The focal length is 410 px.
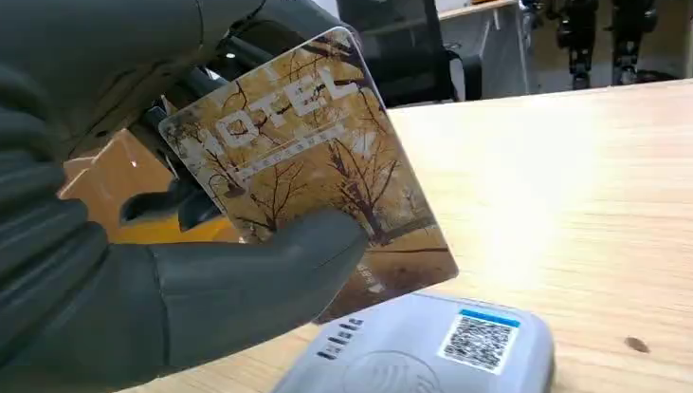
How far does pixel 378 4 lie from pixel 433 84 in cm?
34.4

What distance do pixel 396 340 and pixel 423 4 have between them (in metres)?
1.484

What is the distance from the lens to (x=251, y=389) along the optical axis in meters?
0.187

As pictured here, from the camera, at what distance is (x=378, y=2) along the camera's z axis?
57.63 inches

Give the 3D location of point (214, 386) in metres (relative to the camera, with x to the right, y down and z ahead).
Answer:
(-0.064, 0.092, 0.195)

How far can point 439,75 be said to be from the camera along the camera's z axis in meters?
1.466

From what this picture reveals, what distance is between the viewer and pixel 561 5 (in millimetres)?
1797

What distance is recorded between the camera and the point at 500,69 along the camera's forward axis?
2704 mm

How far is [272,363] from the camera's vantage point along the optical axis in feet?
0.652

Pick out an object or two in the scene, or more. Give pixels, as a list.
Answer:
- wooden table [603,189]
- brown hotel card [309,160]
- grey card sensor [414,370]

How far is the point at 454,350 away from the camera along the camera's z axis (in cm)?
13.8

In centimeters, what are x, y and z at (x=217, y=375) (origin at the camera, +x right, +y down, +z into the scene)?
(-6.4, 8.9, 20.1)

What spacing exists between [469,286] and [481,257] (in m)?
0.025

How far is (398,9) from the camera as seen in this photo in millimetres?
1451

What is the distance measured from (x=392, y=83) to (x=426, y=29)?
21.3 cm
